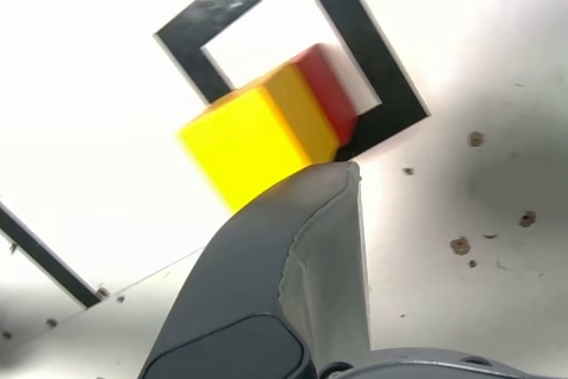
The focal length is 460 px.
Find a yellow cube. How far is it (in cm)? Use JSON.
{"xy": [266, 130], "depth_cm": 16.0}
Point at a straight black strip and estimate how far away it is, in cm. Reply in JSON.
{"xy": [0, 217], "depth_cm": 30.7}
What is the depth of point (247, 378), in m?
0.065
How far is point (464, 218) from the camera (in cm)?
25.7
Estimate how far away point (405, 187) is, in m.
0.253
